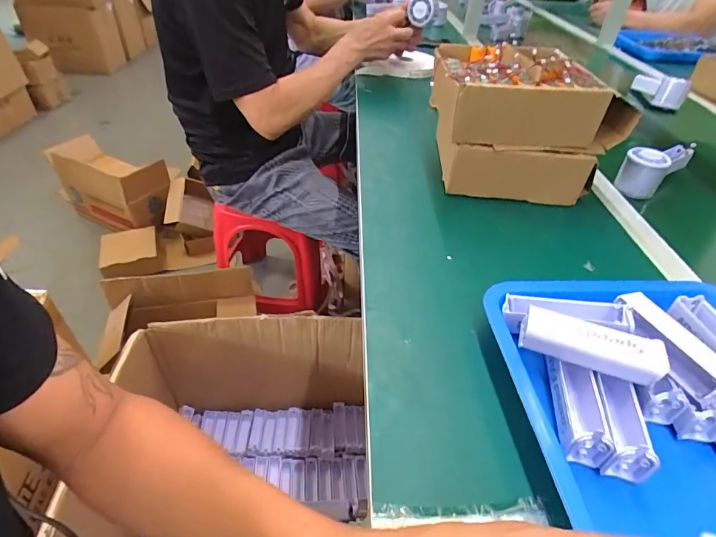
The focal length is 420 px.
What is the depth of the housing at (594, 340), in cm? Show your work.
Opposite edges: (520, 327), (669, 367)
Real size ≈ 12.4 cm
Apparent size = √((669 - 520)² + (367 - 327)²) = 154 px
Distance = focal length · real size / apparent size = 420 · 12.4 / 154 = 33.8 cm
